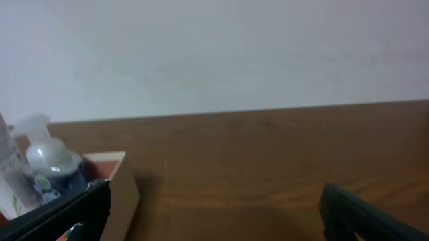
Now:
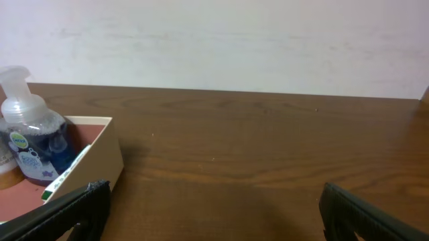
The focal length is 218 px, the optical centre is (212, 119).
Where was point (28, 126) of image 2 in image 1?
[50, 168]
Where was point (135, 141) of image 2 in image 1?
[149, 171]
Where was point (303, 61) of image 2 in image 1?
[305, 76]
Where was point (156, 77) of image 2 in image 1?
[164, 106]
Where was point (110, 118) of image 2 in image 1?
[124, 153]
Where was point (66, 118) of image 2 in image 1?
[83, 157]
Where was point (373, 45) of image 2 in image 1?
[372, 53]
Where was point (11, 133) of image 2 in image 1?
[35, 176]
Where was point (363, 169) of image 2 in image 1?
[380, 180]
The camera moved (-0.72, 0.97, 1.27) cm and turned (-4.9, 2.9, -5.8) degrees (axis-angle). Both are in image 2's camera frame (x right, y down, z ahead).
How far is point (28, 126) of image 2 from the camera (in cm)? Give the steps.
Same point in image 1: (50, 168)
Lens distortion: small
Without the rotation = (50, 168) rotated by (4.9, -2.9, 5.8) degrees = (31, 133)
Parallax in y = 133 - 126 = 7 px, too small to triangulate
Depth by eye ~ 25.0 cm
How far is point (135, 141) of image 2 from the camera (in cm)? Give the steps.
Same point in image 1: (149, 171)
Lens distortion: small
Without the rotation = (149, 171) rotated by (4.9, -2.9, 5.8) degrees = (134, 145)
Parallax in y = 145 - 141 = 4 px, too small to triangulate
Depth by eye ~ 40.3 cm
